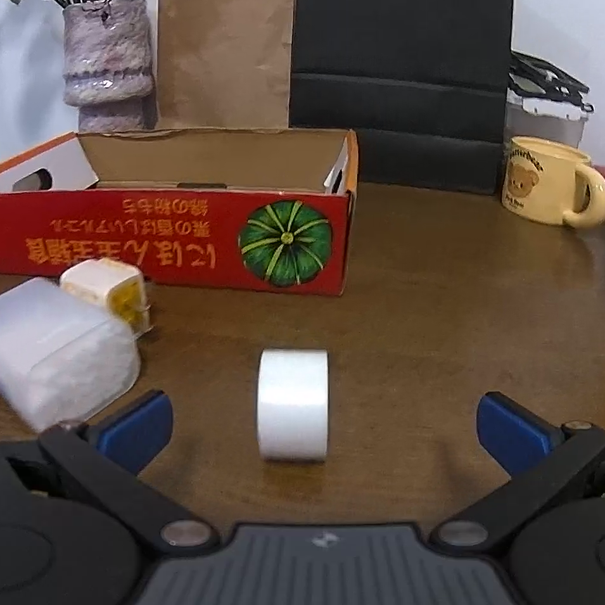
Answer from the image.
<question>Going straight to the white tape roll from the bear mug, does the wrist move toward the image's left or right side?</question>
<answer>left</answer>
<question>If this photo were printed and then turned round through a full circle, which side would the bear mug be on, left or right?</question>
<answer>right</answer>
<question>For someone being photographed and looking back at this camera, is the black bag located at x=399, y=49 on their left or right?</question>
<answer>left</answer>
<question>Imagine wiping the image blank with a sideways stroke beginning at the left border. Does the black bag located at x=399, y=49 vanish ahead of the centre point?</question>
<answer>no</answer>
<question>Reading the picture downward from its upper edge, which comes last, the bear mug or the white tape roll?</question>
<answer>the white tape roll</answer>
